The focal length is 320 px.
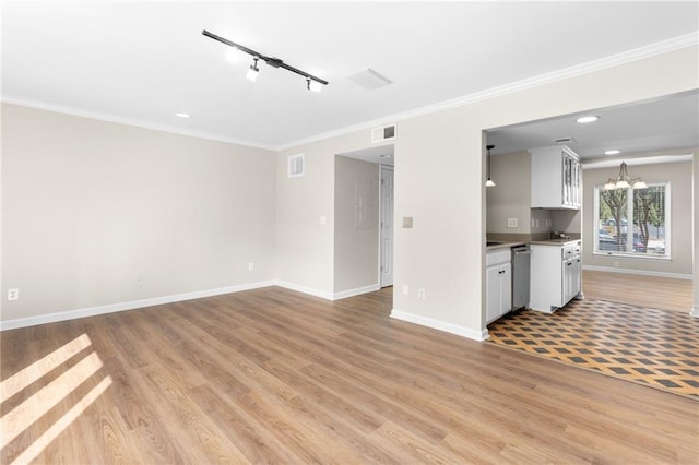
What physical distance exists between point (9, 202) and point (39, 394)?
8.43 ft

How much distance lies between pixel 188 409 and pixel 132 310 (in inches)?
116

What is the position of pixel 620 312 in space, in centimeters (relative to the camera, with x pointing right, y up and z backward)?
(371, -110, -443)

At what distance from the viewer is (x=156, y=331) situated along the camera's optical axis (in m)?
3.63

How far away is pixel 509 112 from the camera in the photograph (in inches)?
126

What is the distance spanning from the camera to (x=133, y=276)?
4535mm

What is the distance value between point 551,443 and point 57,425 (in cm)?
295

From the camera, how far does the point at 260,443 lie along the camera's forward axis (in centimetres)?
184

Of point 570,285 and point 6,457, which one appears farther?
point 570,285

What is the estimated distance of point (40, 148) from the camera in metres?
3.83

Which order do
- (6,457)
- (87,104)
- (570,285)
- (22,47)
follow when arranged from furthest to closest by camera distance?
(570,285)
(87,104)
(22,47)
(6,457)

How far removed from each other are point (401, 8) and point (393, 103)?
5.45 feet

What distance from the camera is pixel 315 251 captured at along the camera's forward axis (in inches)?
212

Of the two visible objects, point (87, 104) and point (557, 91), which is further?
point (87, 104)

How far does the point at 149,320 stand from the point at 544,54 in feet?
16.3

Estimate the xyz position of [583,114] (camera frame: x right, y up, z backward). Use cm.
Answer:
(208, 105, -287)

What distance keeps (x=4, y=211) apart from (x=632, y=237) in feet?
36.8

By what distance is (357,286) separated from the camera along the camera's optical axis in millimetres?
5477

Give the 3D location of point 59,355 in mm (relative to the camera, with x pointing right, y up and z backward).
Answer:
(-2696, -1142, -3012)

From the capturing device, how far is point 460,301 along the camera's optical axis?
3580 millimetres

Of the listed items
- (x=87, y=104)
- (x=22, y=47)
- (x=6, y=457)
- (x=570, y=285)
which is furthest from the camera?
(x=570, y=285)

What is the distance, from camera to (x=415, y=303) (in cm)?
397

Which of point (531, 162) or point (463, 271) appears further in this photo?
point (531, 162)
